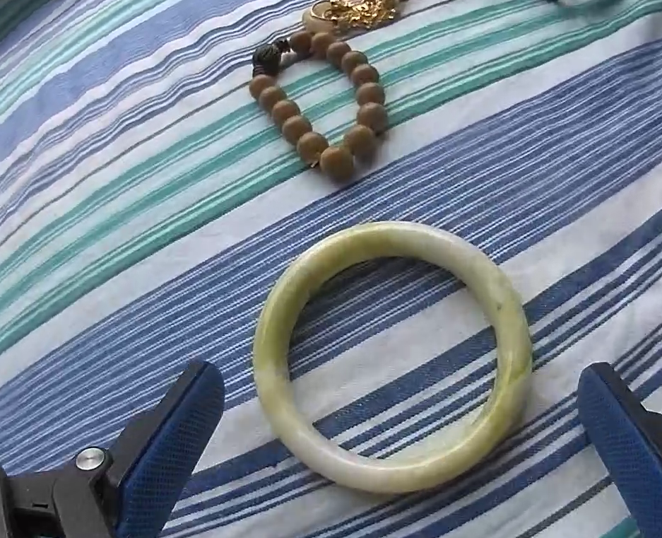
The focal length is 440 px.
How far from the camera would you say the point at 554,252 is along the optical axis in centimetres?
12.6

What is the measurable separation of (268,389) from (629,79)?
0.189 meters

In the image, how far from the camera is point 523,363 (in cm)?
10.6

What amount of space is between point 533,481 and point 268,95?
17.0 centimetres

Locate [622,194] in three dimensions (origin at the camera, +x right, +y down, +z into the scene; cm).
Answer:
(10.2, -2.6, 12.7)

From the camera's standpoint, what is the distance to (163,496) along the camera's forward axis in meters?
0.080

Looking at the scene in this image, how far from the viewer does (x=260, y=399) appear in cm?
12.0

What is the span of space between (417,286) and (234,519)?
94 millimetres

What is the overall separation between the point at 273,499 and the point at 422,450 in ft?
0.154

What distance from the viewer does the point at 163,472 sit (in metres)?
0.082

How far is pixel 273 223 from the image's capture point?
6.05 inches

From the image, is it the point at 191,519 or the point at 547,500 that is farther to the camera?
the point at 191,519

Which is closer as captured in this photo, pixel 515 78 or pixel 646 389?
pixel 646 389

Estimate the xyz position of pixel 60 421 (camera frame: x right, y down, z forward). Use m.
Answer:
(-0.110, 0.061, 0.142)

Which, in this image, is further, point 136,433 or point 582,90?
point 582,90

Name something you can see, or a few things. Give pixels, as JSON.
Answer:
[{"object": "pale green jade bangle", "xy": [393, 354]}]

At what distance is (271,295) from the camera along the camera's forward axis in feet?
0.429

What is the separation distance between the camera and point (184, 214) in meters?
0.165
